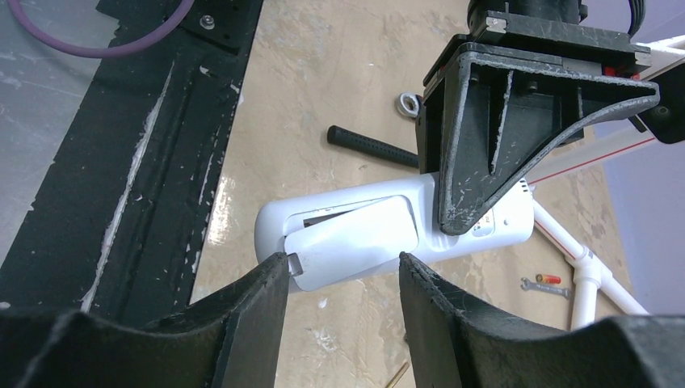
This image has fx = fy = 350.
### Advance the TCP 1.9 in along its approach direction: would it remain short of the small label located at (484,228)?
No

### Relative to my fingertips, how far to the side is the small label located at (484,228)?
Right by 2.7 in

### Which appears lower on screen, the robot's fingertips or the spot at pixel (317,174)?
The robot's fingertips

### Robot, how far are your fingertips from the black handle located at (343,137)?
9.1 in

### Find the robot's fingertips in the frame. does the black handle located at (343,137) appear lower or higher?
Higher

